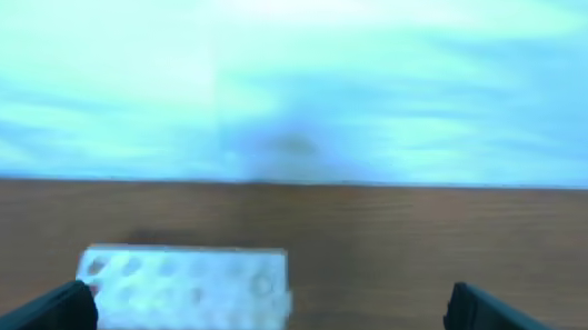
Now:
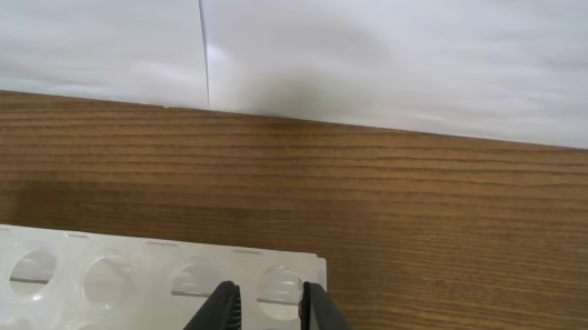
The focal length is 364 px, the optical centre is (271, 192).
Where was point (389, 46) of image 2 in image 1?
[324, 145]
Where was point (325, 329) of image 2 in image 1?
on the gripper
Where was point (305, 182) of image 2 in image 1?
[286, 221]
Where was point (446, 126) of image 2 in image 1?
[370, 180]
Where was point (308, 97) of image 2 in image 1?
[285, 171]
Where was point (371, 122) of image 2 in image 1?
[325, 181]
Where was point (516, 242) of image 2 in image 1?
[413, 248]
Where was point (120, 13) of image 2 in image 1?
[179, 140]
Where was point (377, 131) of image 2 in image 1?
[329, 186]
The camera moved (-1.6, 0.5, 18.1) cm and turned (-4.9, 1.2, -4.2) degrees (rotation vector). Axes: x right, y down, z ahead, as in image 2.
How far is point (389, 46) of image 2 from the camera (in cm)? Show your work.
Same point in image 1: (324, 145)
Lens distortion: small
With the camera's turn undone = (324, 145) rotated by (4.9, -1.2, 4.2) degrees = (321, 117)
Shift in y = 117 - 46 = 71 px
Pixels from centre = 117 - 192 = -75 px
Depth = (focal length · move down - pixels from centre · move ahead) / shift = (364 · 0.5 - (-75) · 18.1) / 71 = (182 - (-1357.5)) / 71 = 1539.5 / 71 = 21.7 cm
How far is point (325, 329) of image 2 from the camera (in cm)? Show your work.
Same point in image 1: it moves with the camera, so can't triangulate
Depth by eye ≈ 7.3 cm
